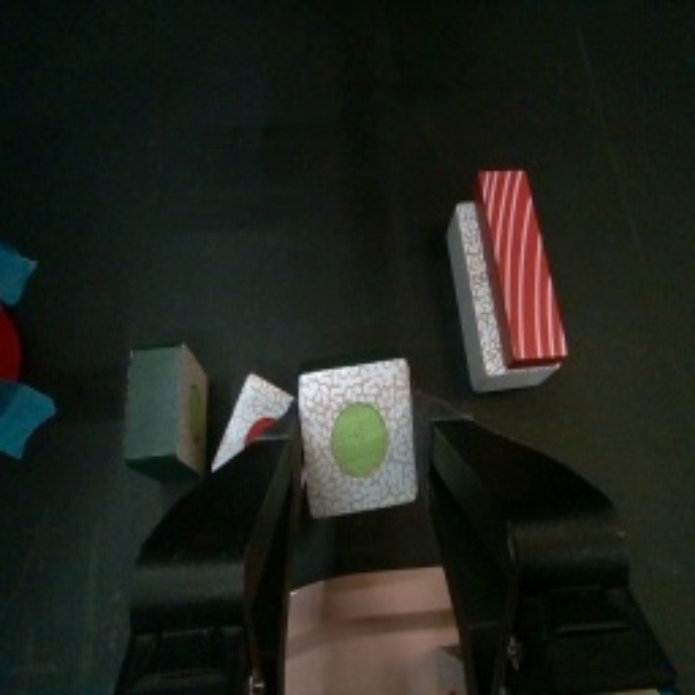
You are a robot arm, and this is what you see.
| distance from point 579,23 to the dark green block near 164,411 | 30.3 cm |
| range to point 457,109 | 24.9 cm |
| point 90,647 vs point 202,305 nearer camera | point 90,647 |
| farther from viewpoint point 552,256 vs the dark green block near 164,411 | point 552,256 |
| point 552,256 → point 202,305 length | 18.4 cm |
